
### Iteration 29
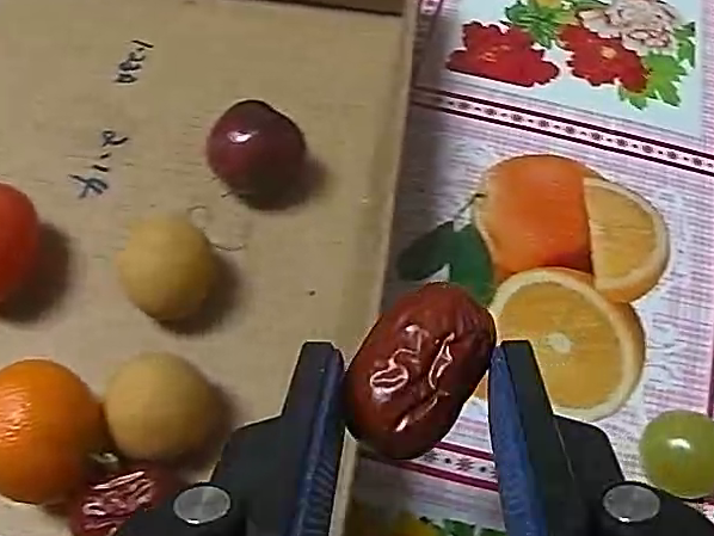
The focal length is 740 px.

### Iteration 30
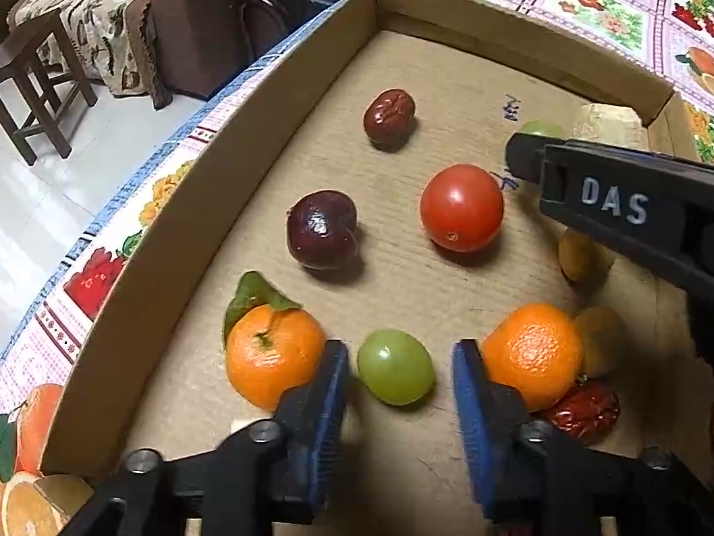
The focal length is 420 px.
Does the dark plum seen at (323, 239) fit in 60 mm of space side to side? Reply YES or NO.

YES

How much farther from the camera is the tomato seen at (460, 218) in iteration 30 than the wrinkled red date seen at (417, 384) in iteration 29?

35 mm

